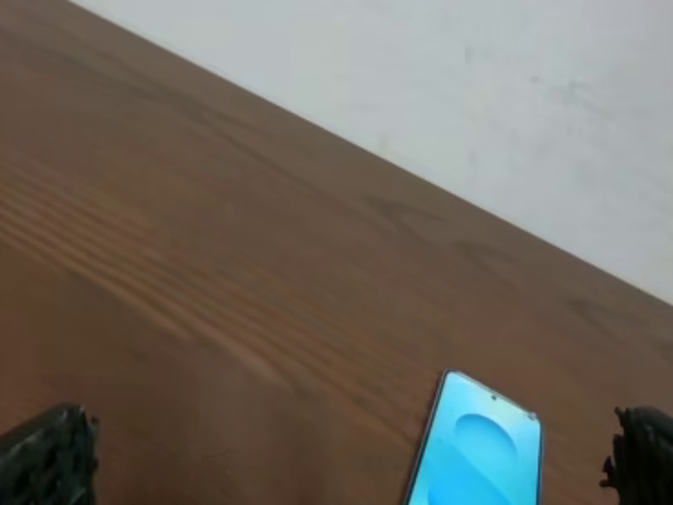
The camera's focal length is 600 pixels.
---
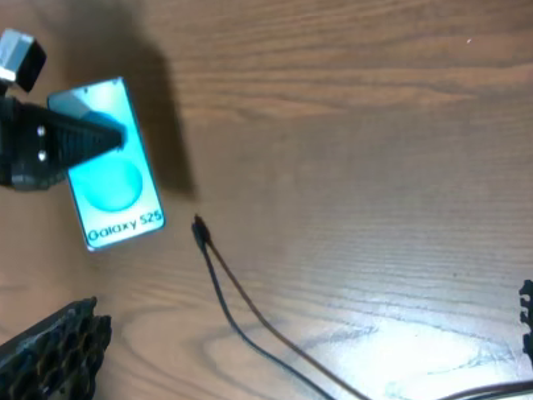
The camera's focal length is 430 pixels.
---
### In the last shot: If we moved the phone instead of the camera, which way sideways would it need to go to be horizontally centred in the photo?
right

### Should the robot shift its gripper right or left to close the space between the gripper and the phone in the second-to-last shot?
right

